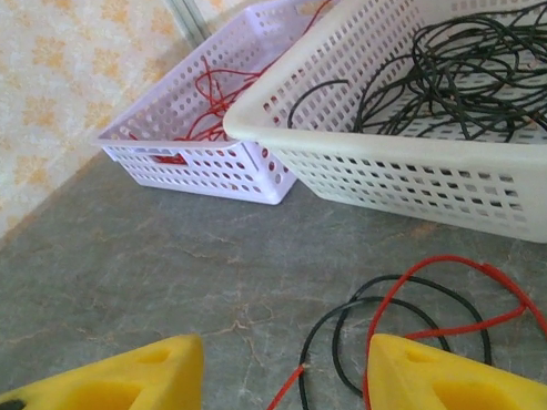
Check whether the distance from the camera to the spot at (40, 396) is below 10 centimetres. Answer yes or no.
yes
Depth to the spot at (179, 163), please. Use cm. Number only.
43.3
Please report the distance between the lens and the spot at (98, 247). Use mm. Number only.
490
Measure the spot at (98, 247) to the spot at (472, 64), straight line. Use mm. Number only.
435
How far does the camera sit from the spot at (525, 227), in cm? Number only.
24.5
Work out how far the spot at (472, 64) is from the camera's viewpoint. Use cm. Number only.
40.3
